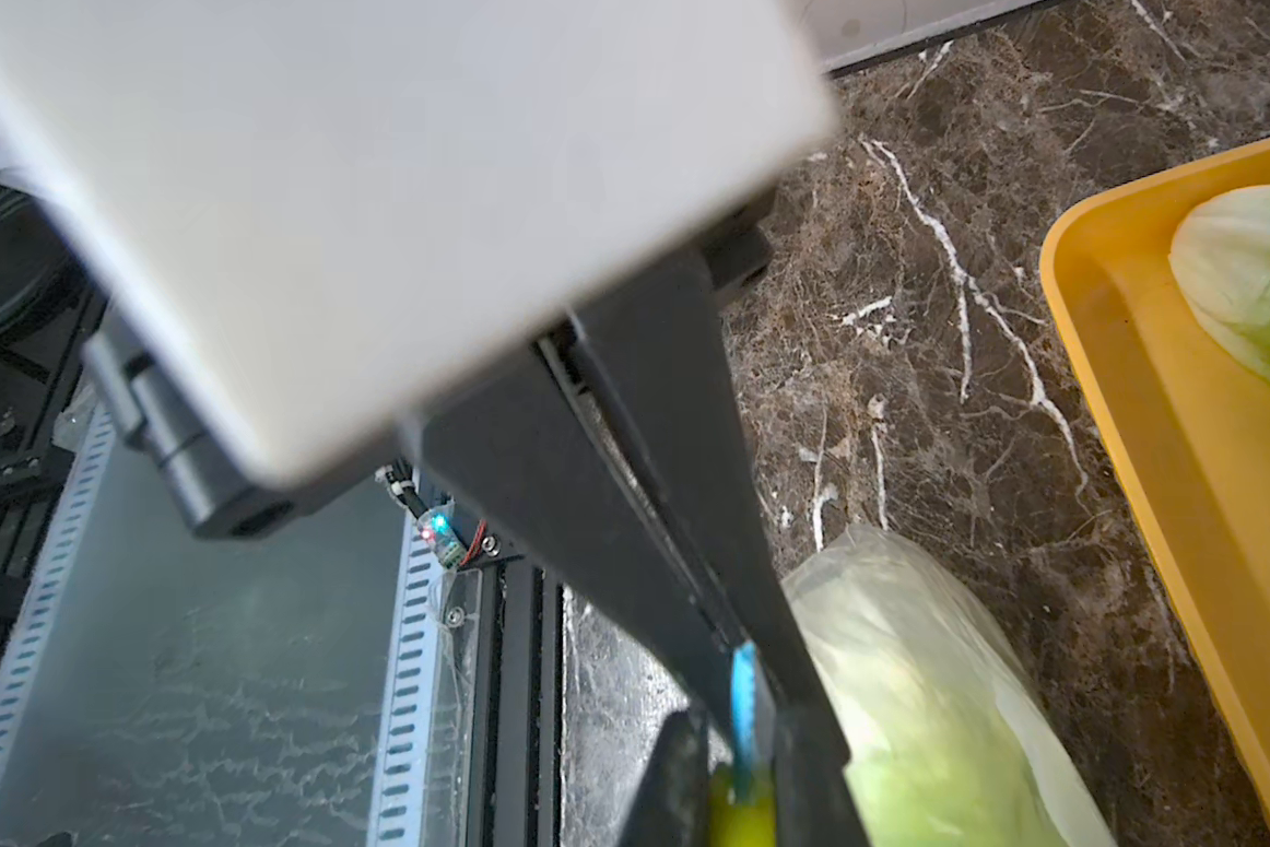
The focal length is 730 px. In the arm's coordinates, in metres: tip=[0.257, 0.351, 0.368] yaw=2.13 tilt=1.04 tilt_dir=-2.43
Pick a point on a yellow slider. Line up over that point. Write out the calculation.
Yellow slider: at (740, 843)
Spot straight below the gripper: (742, 746)
Error right in the picture: about 0.003 m
Error up in the picture: about -0.009 m
Picture right, in the arm's axes = (cos(yaw), sin(yaw)) = (cos(2.13), sin(2.13)) = (-0.531, 0.848)
Picture up, in the arm's axes = (-sin(yaw), cos(yaw)) = (-0.848, -0.531)
Move = error right * picture right + error up * picture up = 0.003 * (-0.531, 0.848) + (-0.009) * (-0.848, -0.531) = (0.006, 0.007) m
Goal = tip + move = (0.257, 0.351) + (0.006, 0.007) = (0.263, 0.358) m
Distance to move = sqrt(0.006^2 + 0.007^2) = 0.009 m
Lined up already (within 0.02 m)? 0.009 < 0.02, so yes
